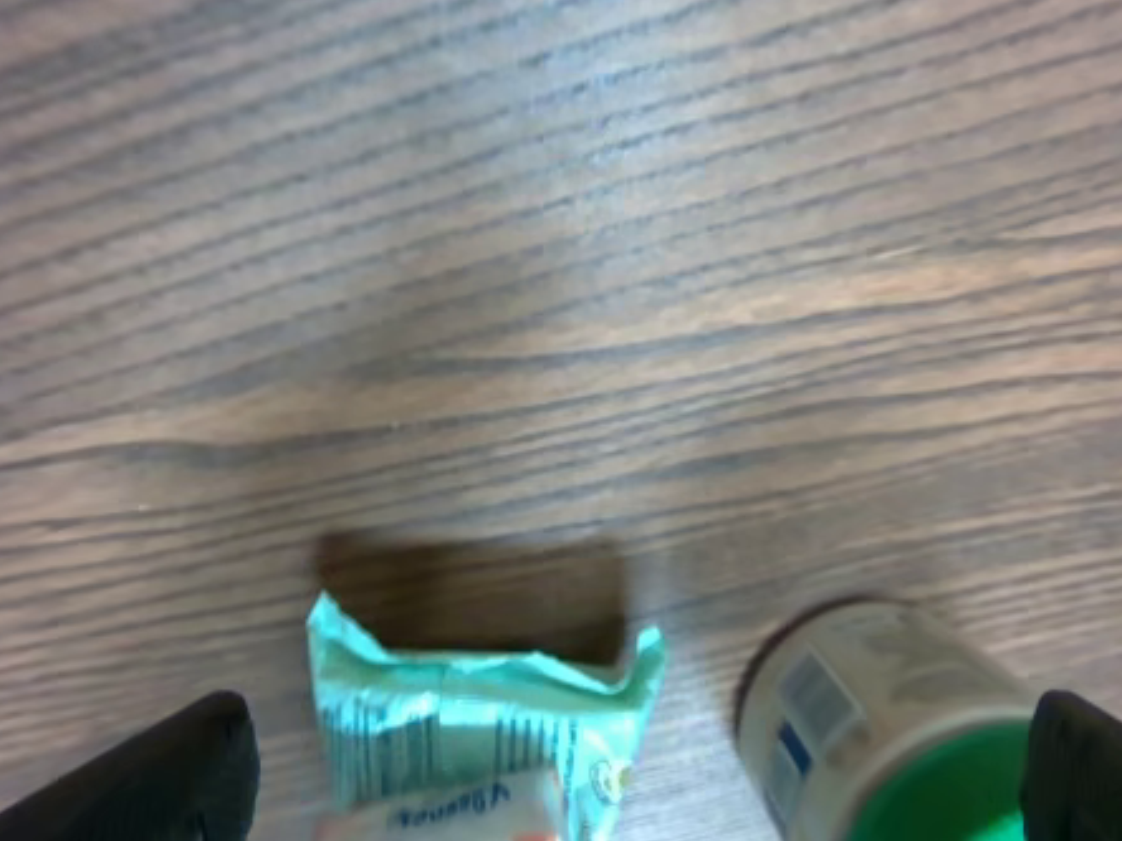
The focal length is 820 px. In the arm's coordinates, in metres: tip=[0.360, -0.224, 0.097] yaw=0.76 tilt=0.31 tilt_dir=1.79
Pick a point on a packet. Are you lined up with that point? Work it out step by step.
Packet: pixel (440, 721)
Where the gripper would land: (552, 507)
Offset right in the image: about -0.026 m
Offset up in the image: about -0.037 m
Image right, in the arm's axes = (cos(yaw), sin(yaw)) = (cos(0.76), sin(0.76)) = (0.725, 0.689)
Image up, in the arm's axes = (-sin(yaw), cos(yaw)) = (-0.689, 0.725)
Move = offset right * image right + offset up * image up = -0.026 * (0.725, 0.689) + (-0.037) * (-0.689, 0.725) = (0.007, -0.045) m
New position = tip + move = (0.360, -0.224) + (0.007, -0.045) = (0.367, -0.269) m
Distance to move = sqrt(0.007^2 + (-0.045)^2) = 0.046 m
Lined up (within 0.02 m)? 0.046 >= 0.02, so no
